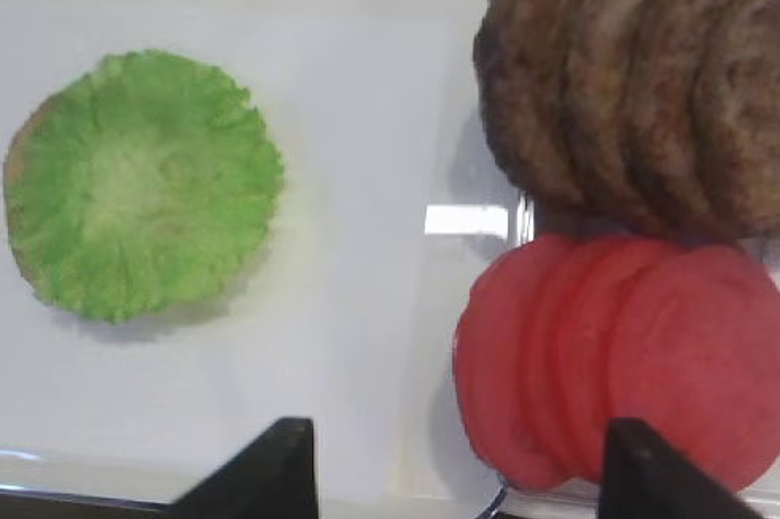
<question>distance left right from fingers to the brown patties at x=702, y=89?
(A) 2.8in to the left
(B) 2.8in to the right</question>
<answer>B</answer>
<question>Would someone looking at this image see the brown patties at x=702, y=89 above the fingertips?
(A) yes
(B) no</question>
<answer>A</answer>
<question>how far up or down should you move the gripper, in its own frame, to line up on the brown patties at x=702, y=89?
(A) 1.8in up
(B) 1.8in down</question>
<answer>A</answer>
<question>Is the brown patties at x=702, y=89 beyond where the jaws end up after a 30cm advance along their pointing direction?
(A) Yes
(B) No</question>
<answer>B</answer>
